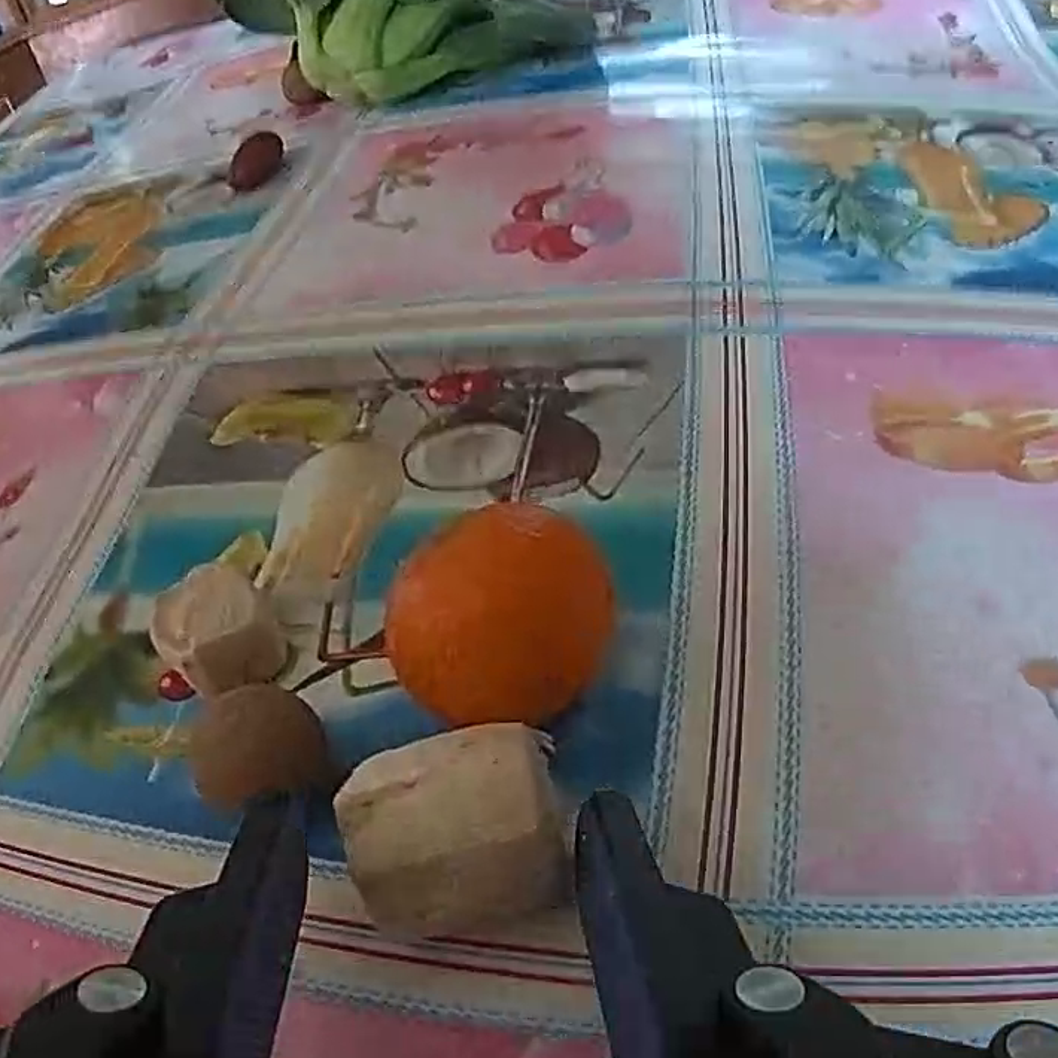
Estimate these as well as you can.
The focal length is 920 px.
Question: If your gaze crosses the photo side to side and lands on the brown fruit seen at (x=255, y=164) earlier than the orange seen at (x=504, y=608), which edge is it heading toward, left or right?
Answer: Right.

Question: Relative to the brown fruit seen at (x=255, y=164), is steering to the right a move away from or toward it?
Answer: Away from.

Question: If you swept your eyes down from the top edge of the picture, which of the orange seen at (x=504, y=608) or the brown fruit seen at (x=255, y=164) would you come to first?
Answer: The brown fruit.

